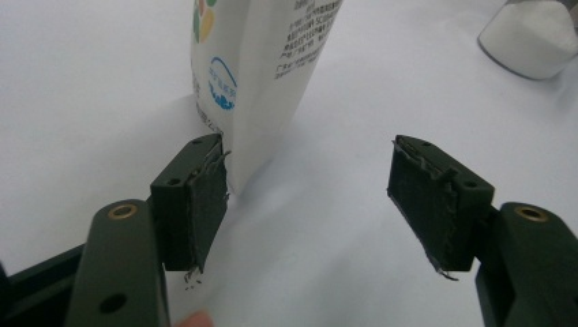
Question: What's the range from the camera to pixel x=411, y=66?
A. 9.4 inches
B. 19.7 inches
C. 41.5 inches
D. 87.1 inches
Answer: A.

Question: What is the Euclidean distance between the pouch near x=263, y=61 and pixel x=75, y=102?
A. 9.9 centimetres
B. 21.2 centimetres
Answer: A.

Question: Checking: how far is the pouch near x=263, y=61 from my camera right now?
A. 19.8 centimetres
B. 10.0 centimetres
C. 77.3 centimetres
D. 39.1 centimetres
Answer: B.

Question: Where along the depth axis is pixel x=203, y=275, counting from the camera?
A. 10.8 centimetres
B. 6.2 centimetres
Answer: A.

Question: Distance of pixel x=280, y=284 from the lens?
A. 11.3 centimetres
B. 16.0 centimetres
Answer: A.

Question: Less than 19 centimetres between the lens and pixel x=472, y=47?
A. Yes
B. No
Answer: B.

